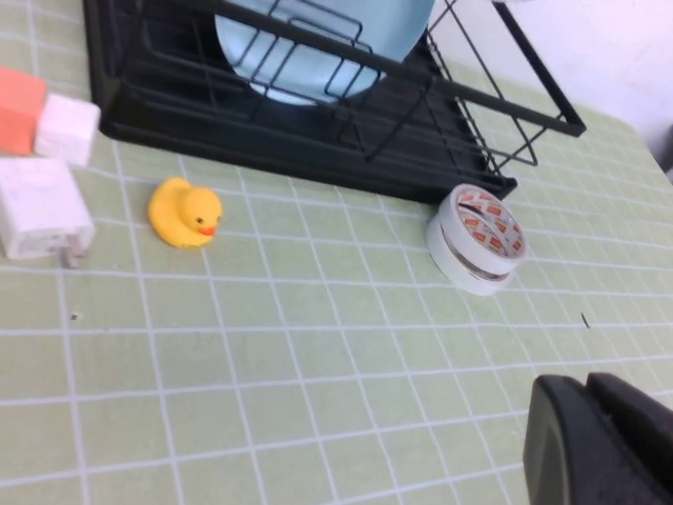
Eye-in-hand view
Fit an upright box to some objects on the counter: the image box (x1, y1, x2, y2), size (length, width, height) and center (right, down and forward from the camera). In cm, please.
yellow rubber duck: [148, 178, 223, 248]; [5.1, 2.9, 3.9]; [-10.4, -2.5, 42.2] cm

